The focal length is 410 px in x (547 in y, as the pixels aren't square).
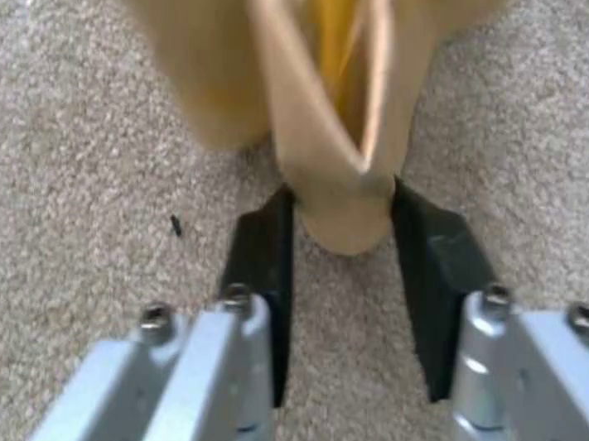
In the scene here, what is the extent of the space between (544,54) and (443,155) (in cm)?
6.1

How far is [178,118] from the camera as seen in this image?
158mm

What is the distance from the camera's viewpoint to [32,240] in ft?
0.48

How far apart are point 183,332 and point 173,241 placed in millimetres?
76

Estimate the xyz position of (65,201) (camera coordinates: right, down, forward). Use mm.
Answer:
(-84, -5, 150)

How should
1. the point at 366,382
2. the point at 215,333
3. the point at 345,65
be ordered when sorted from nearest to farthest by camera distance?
the point at 215,333
the point at 345,65
the point at 366,382

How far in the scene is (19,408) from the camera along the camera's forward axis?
0.449 ft

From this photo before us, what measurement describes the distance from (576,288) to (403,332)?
0.07 meters

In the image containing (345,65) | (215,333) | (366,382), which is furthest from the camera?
(366,382)

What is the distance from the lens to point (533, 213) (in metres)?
0.16

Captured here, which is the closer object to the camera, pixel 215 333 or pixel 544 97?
pixel 215 333

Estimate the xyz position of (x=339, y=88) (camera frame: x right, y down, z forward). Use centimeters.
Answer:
(1.3, -2.8, 11.3)

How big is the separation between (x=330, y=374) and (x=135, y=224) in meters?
0.08

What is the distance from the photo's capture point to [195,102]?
0.13 metres

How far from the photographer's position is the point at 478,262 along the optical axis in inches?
3.41

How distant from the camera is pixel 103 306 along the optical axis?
14.4 cm

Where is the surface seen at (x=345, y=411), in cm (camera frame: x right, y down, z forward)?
(1.8, 5.1, 14.2)

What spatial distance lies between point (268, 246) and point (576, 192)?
0.14m

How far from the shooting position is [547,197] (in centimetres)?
16.1

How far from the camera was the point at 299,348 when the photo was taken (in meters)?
0.14

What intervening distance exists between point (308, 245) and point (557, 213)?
103 mm
